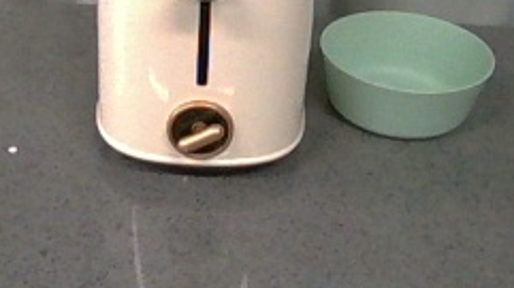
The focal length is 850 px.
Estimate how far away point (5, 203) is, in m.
0.517
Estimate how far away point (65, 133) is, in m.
0.585
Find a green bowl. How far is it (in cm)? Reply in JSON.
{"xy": [408, 73], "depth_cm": 64.9}
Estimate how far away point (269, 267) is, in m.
0.471
